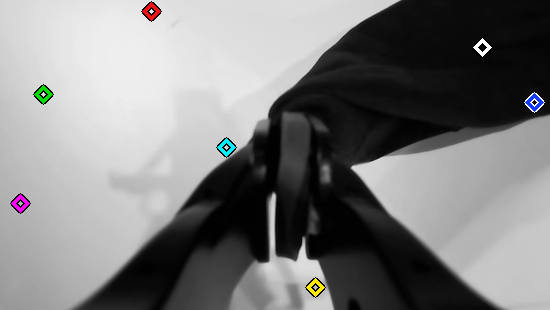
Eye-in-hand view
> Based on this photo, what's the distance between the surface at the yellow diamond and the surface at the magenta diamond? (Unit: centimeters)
31.9 centimetres.
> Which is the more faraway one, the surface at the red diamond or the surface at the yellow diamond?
The surface at the red diamond.
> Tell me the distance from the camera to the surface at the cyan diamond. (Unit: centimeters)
33.3 centimetres.
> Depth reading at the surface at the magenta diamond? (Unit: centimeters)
35.2 centimetres.
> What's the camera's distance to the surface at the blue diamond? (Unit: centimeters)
28.7 centimetres.
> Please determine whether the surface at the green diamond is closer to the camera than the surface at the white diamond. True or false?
False.
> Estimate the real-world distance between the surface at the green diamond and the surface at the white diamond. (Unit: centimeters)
44.4 centimetres.
